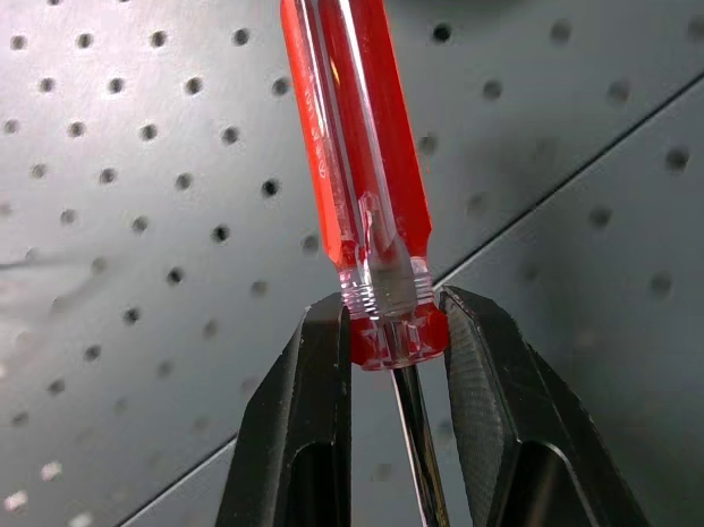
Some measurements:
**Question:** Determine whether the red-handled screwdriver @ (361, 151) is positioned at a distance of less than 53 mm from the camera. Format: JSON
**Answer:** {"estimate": false}

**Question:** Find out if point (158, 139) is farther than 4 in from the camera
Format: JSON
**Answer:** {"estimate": true}

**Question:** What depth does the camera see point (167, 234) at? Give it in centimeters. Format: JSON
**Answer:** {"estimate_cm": 19.1}

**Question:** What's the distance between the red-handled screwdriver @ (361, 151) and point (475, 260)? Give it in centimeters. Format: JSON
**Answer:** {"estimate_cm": 7.6}

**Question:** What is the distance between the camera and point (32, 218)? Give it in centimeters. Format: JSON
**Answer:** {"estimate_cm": 21.3}

